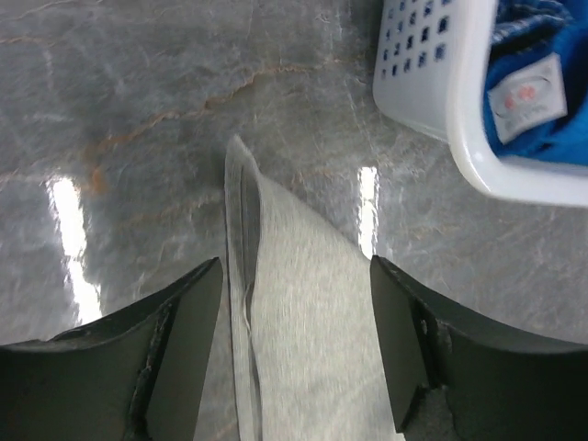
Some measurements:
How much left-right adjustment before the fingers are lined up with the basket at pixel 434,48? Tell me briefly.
2.3in to the right, roughly.
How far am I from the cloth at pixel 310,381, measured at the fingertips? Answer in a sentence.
The cloth at pixel 310,381 is 5.6in away.
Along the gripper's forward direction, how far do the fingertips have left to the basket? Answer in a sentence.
I'd say 2.8in.
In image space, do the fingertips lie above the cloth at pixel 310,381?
Yes.
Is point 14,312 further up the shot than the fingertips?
No.
